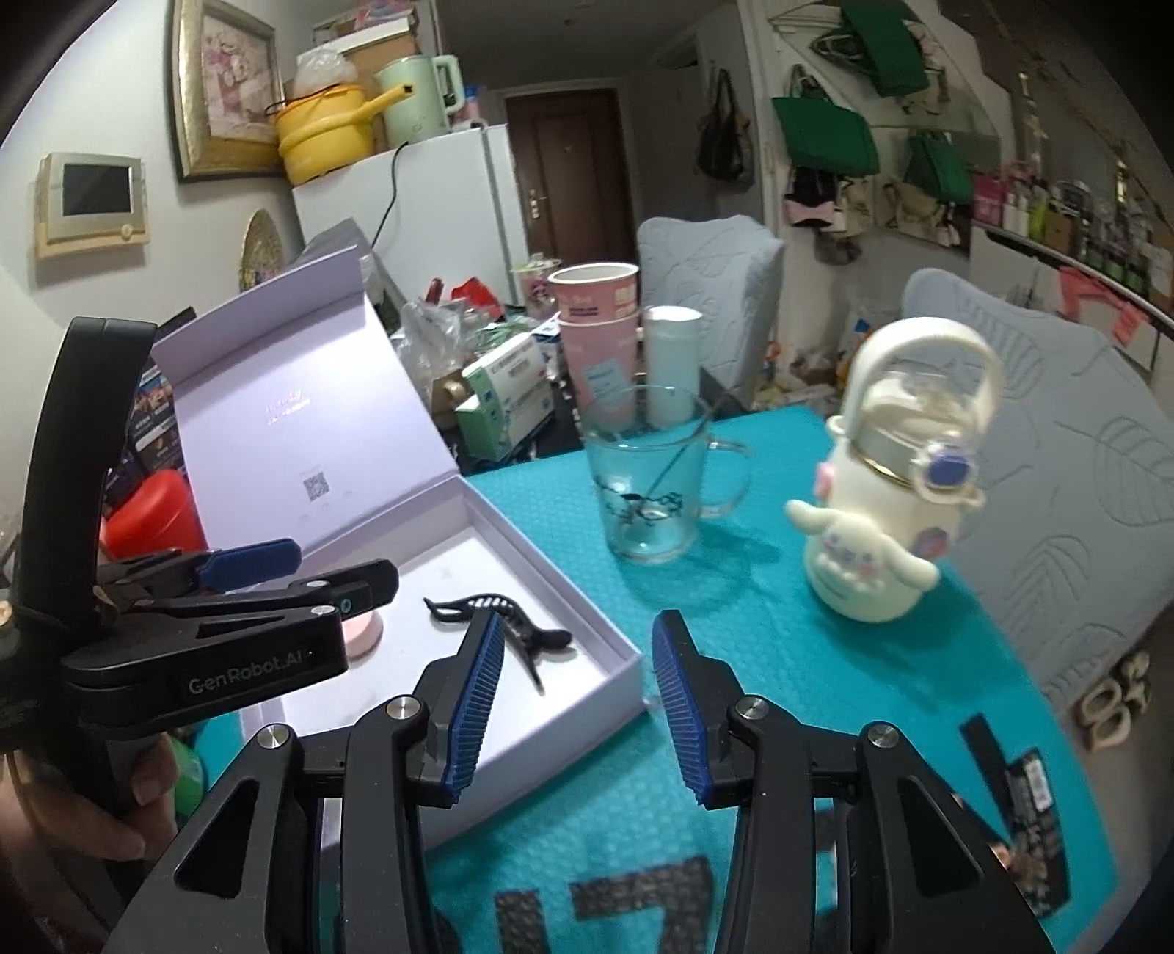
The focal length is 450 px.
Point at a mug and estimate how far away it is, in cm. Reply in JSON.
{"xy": [646, 468], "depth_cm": 27.1}
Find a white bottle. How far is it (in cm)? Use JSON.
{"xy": [894, 488], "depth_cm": 19.3}
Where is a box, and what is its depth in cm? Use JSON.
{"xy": [312, 439], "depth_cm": 32.8}
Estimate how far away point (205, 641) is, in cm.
7.6
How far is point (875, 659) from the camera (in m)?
0.235
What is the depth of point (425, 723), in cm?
7.8
